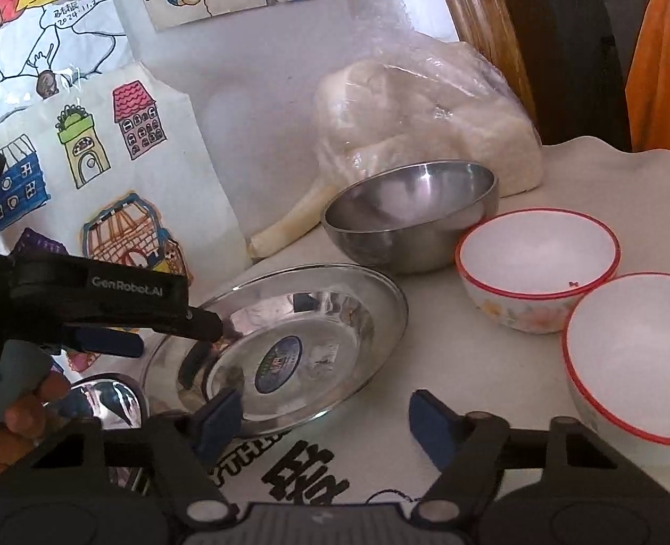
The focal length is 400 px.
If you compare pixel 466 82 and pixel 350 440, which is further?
pixel 466 82

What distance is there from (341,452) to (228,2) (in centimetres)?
36.2

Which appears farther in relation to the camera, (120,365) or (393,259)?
(120,365)

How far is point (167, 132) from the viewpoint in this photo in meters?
0.29

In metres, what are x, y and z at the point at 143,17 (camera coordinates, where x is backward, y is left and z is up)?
(-0.242, 0.156, 0.215)

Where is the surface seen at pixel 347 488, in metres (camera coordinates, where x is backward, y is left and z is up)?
(-0.155, -0.006, -0.097)

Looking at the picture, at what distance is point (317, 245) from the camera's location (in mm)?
347

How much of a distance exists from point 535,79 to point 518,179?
0.659 feet

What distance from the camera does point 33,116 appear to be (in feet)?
0.71

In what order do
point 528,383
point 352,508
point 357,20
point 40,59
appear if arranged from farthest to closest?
1. point 357,20
2. point 40,59
3. point 528,383
4. point 352,508

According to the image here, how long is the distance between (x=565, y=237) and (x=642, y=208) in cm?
14.4

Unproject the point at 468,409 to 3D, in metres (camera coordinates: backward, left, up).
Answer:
(-0.172, -0.065, -0.066)

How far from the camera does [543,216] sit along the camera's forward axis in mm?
213

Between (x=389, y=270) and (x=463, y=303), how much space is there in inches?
2.11

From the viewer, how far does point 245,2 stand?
28.8 centimetres

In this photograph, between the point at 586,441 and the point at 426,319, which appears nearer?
the point at 586,441

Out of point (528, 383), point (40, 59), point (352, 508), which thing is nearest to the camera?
point (352, 508)

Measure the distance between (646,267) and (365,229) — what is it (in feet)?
0.71

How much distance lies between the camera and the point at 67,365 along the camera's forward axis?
0.28 metres

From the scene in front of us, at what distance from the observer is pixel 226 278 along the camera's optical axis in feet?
1.15

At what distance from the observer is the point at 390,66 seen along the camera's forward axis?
0.891 feet

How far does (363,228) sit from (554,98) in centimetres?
32.1

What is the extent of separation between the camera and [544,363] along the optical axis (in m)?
0.18
